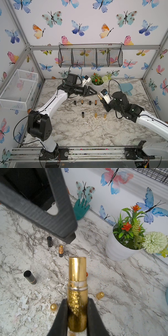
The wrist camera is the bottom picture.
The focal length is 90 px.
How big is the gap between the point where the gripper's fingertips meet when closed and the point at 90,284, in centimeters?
26.9

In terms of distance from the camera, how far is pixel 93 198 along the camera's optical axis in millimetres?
575

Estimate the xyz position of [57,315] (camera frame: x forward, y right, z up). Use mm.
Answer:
(73, -21, -47)

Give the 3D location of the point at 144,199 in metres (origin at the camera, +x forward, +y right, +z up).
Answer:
(0.433, 0.258, 0.213)

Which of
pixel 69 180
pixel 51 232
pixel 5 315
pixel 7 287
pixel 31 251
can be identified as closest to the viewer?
pixel 51 232

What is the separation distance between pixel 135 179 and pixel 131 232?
261 millimetres

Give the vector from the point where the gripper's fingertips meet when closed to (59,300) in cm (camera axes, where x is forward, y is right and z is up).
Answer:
(20.7, -7.3, -9.7)

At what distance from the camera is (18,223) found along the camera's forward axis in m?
0.418

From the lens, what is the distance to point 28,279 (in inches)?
10.04

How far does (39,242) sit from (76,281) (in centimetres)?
37.1

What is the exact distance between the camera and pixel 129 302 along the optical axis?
356mm

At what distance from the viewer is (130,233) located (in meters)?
0.308

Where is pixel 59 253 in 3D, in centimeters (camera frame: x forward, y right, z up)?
(36.2, -9.8, -0.6)

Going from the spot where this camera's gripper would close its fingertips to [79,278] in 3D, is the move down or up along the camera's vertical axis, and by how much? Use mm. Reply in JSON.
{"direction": "up", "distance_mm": 29}

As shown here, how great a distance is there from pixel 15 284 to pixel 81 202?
22.38 inches

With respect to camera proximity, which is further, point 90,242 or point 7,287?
point 90,242

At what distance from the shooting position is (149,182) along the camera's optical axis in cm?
39.6

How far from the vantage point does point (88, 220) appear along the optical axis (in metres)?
0.535

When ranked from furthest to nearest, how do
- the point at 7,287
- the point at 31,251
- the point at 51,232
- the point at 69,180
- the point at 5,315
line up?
the point at 69,180
the point at 31,251
the point at 7,287
the point at 5,315
the point at 51,232

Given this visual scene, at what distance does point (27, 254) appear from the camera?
354mm

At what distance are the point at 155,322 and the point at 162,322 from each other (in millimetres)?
28

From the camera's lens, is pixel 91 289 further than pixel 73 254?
No

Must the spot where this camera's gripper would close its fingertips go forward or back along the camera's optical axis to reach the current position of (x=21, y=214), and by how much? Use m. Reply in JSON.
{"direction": "back", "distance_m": 0.035}

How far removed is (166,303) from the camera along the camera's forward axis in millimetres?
389

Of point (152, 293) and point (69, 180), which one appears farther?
point (69, 180)

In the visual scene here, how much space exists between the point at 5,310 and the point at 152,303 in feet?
1.627

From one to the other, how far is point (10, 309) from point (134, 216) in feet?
1.494
